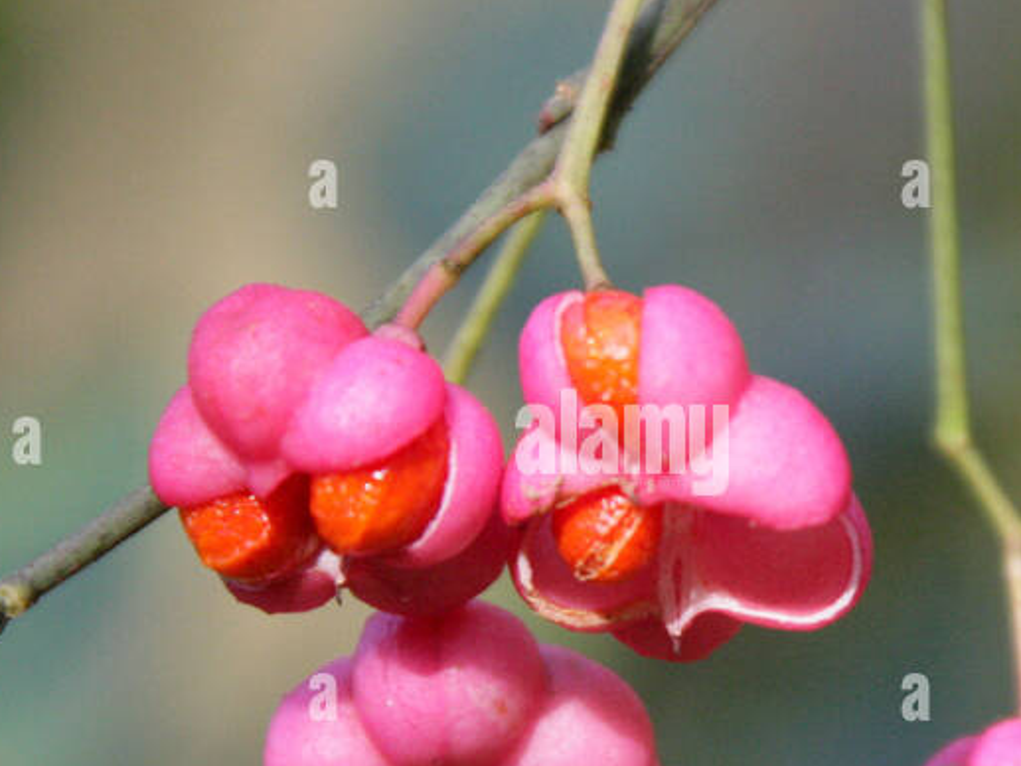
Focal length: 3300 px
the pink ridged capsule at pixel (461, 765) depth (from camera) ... 11 centimetres
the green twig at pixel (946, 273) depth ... 11 centimetres
